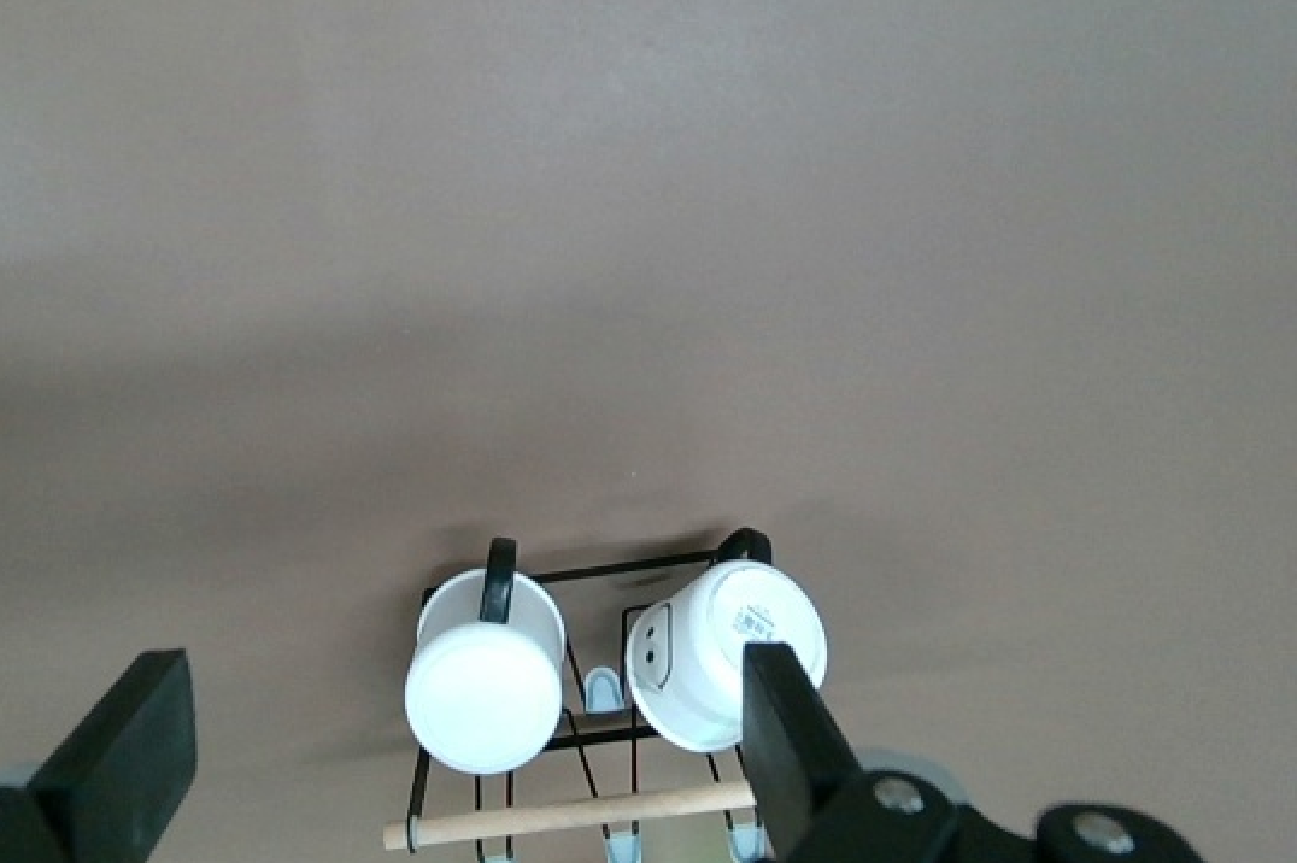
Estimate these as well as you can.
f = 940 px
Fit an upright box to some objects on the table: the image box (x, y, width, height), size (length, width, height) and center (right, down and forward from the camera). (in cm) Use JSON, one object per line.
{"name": "white plastic object", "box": [405, 569, 162, 207], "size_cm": [8.4, 8.3, 15.5], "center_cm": [-10.0, 12.3, 58.8]}

